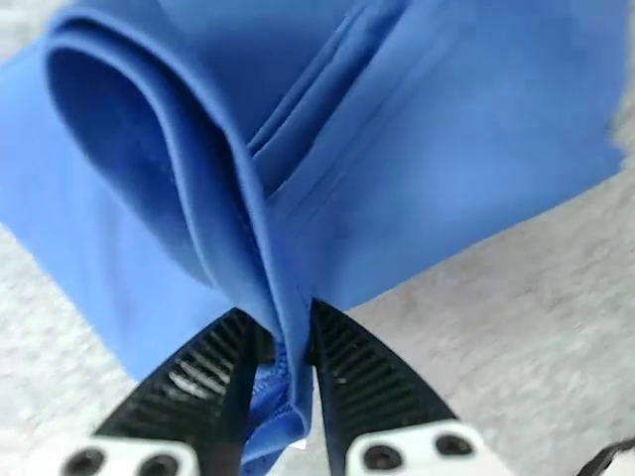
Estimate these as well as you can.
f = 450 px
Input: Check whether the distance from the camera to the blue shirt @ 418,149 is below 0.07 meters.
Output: no
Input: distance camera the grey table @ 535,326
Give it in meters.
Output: 0.195 meters
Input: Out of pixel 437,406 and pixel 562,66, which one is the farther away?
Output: pixel 562,66
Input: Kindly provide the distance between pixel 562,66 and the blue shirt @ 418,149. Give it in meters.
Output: 0.048 meters
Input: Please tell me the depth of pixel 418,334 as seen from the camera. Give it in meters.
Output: 0.198 meters
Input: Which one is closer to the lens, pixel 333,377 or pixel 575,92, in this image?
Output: pixel 333,377
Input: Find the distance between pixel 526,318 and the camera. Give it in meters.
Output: 0.193 meters
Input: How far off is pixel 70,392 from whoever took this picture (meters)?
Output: 0.217 meters
